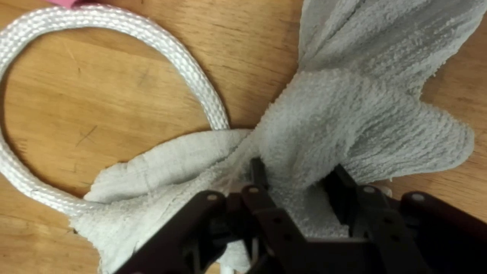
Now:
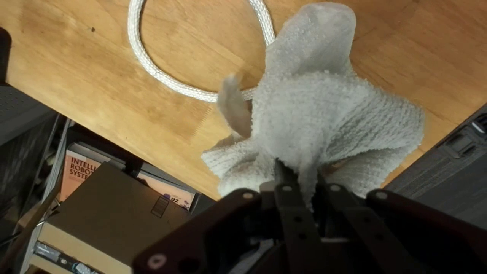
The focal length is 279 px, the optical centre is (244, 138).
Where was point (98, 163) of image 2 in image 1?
out of view
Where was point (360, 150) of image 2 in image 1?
moved
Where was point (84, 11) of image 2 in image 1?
[54, 211]
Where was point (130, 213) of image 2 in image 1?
out of view
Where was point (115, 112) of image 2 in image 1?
out of view
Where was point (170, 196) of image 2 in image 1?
out of view
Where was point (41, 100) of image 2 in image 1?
out of view
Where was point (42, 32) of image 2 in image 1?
[3, 255]
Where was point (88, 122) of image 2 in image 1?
out of view
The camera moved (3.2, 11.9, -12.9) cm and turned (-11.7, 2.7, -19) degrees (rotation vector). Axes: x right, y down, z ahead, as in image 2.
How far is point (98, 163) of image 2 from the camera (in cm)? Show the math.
Same point in image 1: out of view, so can't triangulate
Depth ≈ 93.7 cm
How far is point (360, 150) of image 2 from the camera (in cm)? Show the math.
Same point in image 1: it moved, so can't triangulate
Depth ≈ 15.8 cm
